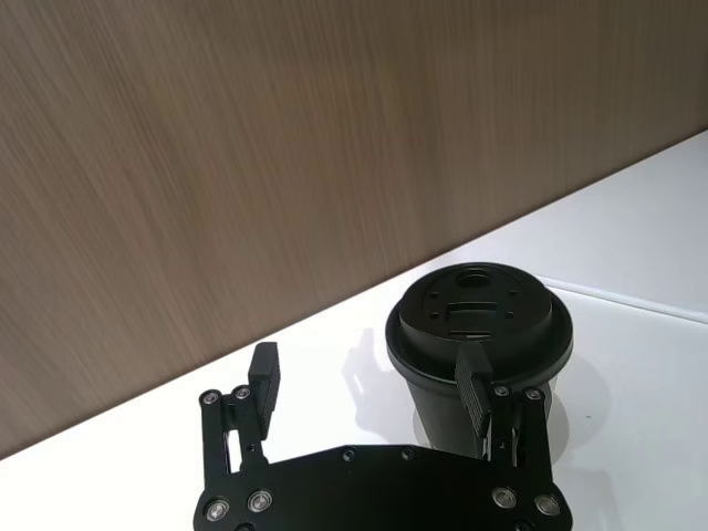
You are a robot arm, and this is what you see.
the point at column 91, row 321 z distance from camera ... 32.2 centimeters
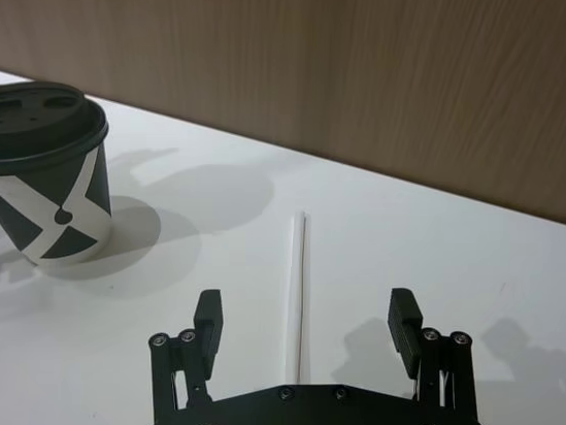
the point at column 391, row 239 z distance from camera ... 31.7 centimeters
